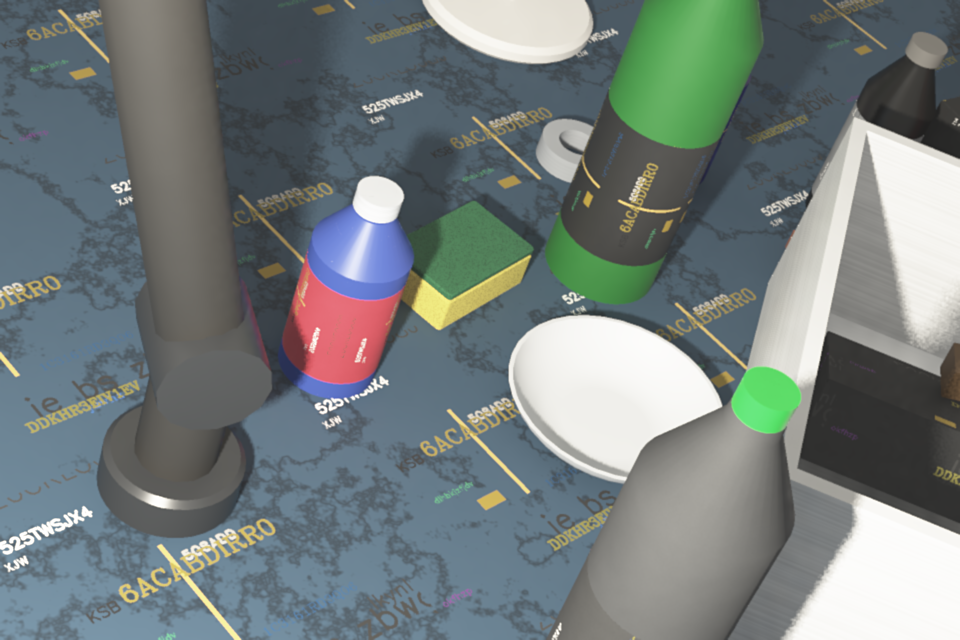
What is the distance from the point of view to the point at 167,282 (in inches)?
39.81

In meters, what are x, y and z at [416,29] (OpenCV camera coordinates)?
(-0.055, -0.251, 1.611)

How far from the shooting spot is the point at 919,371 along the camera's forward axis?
53.37 inches

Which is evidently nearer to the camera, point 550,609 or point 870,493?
point 550,609

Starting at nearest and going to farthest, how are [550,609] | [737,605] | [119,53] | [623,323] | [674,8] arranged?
[119,53] → [737,605] → [550,609] → [674,8] → [623,323]

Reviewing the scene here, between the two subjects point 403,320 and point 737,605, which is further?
point 403,320

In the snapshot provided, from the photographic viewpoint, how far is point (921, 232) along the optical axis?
1412 millimetres

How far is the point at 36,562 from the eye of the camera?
3.605ft

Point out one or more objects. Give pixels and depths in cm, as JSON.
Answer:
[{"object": "bowl", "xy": [604, 390], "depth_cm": 133.9}]

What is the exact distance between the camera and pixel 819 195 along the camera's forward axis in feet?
4.582

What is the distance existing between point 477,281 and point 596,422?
13.3 centimetres

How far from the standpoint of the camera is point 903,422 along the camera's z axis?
1280mm

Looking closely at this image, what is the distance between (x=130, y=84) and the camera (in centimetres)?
91.0

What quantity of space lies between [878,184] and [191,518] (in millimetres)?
588

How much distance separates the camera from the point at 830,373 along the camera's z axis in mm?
1288

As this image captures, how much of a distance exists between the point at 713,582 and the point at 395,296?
35.7 cm

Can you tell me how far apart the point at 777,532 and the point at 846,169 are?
45.6cm

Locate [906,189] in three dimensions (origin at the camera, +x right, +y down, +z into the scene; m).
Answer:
(0.319, -0.098, 1.393)
